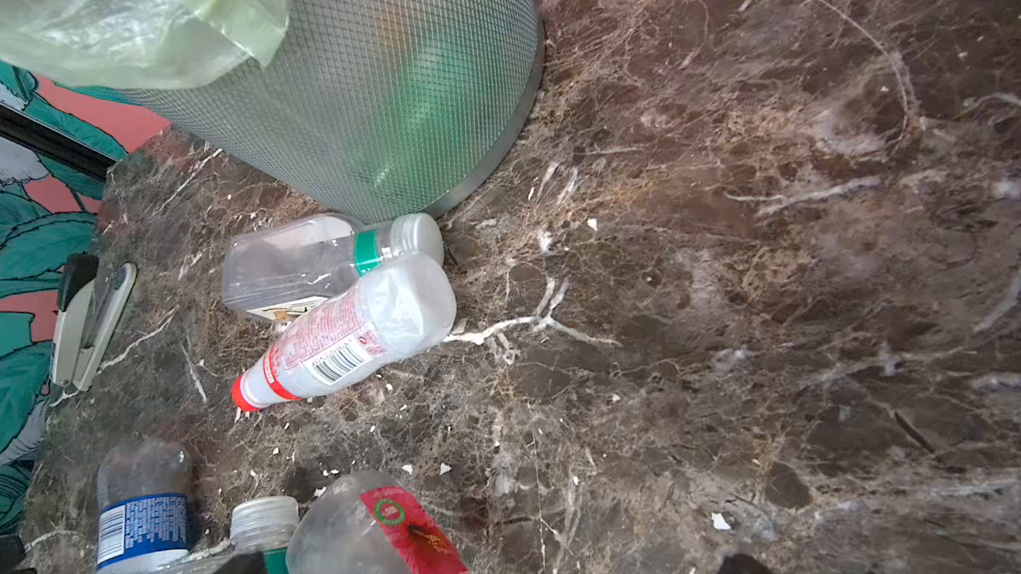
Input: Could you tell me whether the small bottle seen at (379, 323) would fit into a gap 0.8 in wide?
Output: No
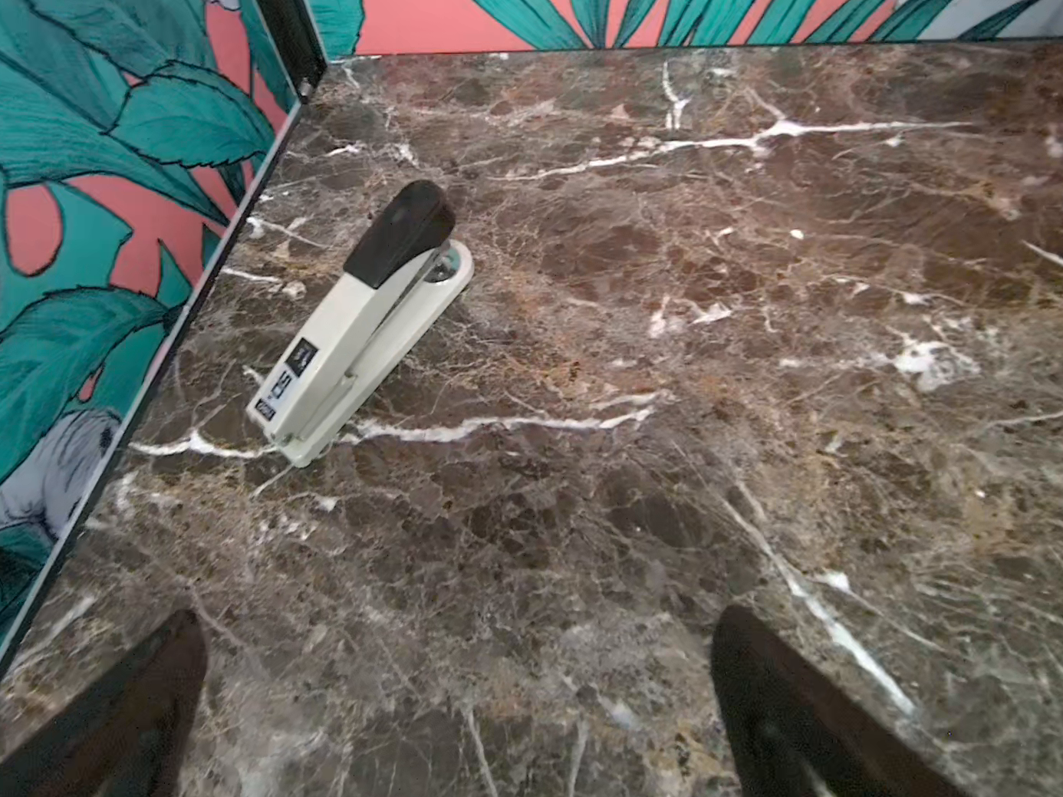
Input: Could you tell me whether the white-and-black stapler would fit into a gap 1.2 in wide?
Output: No
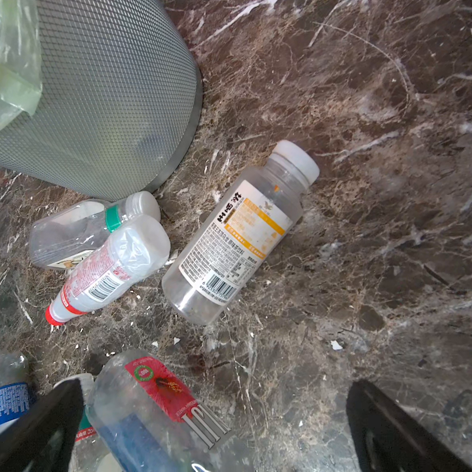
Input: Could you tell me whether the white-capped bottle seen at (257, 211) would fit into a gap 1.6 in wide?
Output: No
